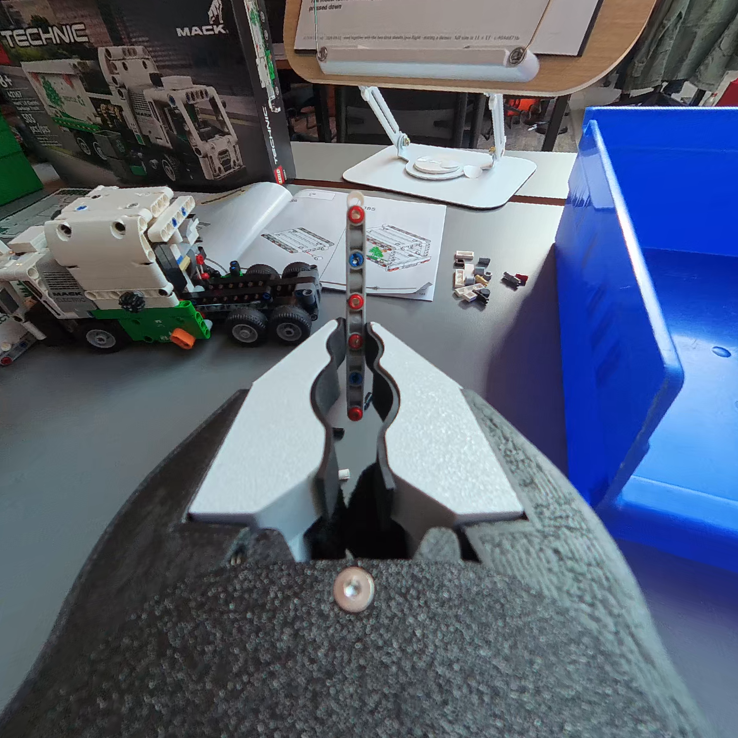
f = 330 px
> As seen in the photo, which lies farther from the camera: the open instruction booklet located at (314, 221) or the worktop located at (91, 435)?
the open instruction booklet
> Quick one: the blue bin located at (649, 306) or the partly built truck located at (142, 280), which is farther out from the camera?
the partly built truck
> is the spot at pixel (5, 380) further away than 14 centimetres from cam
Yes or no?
yes
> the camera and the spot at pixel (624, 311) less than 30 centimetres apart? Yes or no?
yes
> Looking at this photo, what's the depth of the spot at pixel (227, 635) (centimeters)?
about 4.6 centimetres
